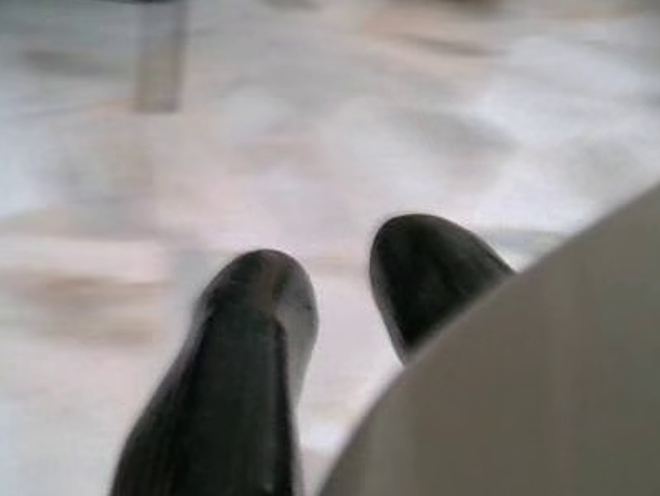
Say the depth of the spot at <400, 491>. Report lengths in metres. Maybe 0.067m.
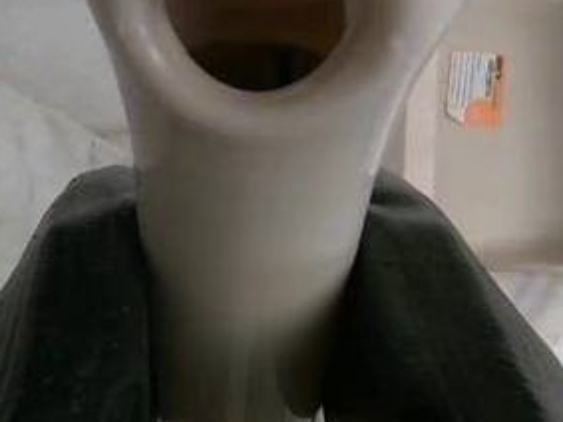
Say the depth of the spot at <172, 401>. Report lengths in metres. Maybe 0.084m.
